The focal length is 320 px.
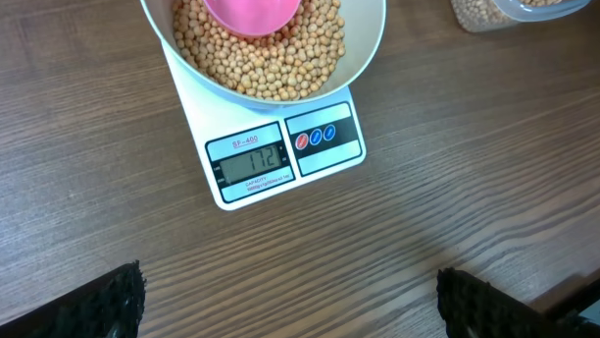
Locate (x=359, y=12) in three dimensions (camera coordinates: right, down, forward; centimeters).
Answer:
(4.7, -12.4, 25.2)

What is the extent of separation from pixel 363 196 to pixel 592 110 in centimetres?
37.5

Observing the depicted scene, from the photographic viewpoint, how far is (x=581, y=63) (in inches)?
17.38

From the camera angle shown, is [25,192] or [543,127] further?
[543,127]

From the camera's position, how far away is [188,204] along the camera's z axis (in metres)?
0.278

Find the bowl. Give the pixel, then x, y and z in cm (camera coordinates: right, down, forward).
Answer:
(371, 42), at (5.2, -9.2, 23.2)

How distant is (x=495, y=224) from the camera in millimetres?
371

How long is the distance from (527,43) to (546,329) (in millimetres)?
477

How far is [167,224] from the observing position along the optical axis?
0.891ft

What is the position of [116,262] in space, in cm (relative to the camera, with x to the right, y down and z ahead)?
(-15.1, 7.7, 25.8)

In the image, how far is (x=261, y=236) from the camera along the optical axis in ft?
0.963

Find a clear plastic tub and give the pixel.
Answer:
(503, 3)

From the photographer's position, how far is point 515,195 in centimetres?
38.4

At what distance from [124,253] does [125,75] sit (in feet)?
0.498

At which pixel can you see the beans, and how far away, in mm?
[269,66], 256 mm

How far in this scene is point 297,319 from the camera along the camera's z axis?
295 mm

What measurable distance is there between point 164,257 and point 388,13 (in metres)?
0.342

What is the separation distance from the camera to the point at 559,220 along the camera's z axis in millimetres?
401

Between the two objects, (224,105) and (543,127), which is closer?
(224,105)

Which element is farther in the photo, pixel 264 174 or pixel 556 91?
pixel 556 91
